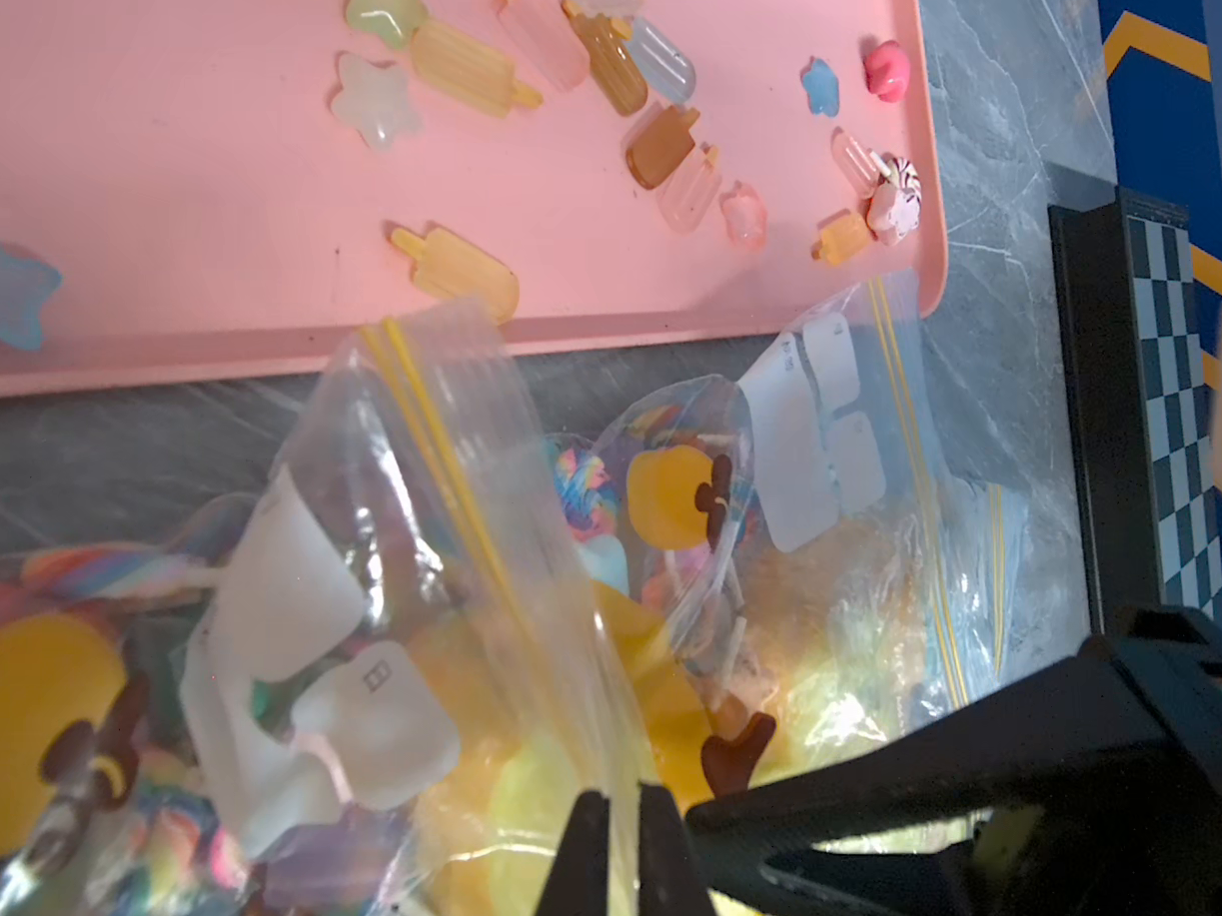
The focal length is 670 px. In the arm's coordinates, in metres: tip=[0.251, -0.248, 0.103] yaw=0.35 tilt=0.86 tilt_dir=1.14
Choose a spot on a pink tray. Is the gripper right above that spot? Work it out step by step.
Pink tray: pixel (20, 44)
Going straight down, the gripper lands at: (403, 699)
Gap right in the image ~ -0.077 m
Gap up in the image ~ 0.123 m
Image right, in the arm's axes = (cos(yaw), sin(yaw)) = (cos(0.35), sin(0.35)) = (0.939, 0.343)
Image up, in the arm's axes = (-sin(yaw), cos(yaw)) = (-0.343, 0.939)
Move = gap right * image right + gap up * image up = -0.077 * (0.939, 0.343) + 0.123 * (-0.343, 0.939) = (-0.114, 0.089) m
New position = tip + move = (0.251, -0.248) + (-0.114, 0.089) = (0.137, -0.159) m
Distance to move = sqrt((-0.114)**2 + 0.089**2) = 0.145 m
Lined up (within 0.02 m)? 0.145 >= 0.02, so no
